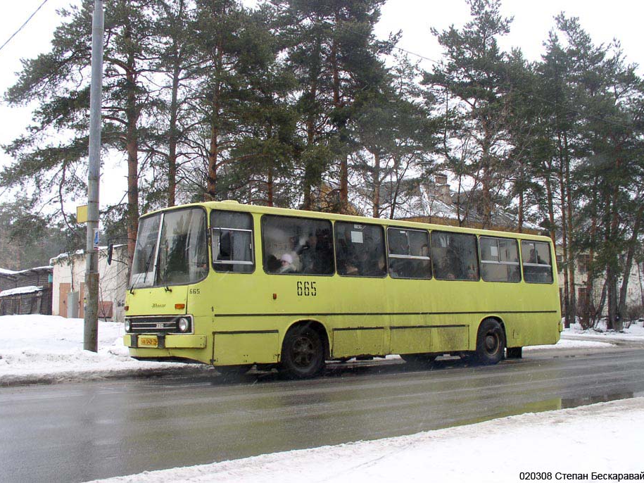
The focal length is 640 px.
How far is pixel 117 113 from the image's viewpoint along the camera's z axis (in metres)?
21.2

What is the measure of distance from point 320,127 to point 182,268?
17413 millimetres

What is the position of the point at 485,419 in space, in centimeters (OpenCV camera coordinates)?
(192, 208, 753)

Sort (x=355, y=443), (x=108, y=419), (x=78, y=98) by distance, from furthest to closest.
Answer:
1. (x=78, y=98)
2. (x=108, y=419)
3. (x=355, y=443)

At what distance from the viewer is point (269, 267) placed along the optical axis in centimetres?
1155

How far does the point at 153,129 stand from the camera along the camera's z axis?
853 inches

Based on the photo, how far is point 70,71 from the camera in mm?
20509

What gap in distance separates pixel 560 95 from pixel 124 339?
30.0 meters

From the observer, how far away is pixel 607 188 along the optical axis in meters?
34.5

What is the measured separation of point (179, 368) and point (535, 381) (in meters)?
7.13

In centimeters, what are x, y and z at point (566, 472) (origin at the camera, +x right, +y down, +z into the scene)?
(183, 173, 483)

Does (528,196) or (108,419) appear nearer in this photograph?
(108,419)

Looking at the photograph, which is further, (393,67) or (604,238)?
(604,238)

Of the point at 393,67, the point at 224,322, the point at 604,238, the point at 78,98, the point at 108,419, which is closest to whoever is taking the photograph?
the point at 108,419

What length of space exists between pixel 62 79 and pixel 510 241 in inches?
584

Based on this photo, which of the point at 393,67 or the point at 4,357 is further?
the point at 393,67

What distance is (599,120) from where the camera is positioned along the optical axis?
110 ft

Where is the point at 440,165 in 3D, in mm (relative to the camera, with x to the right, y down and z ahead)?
(5511, -3540, 29742)

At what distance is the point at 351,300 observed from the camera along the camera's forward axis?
1276cm

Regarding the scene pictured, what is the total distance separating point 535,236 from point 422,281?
4740 millimetres

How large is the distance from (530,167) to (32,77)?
22.0 m

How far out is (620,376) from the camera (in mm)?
12422

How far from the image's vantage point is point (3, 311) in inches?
2199
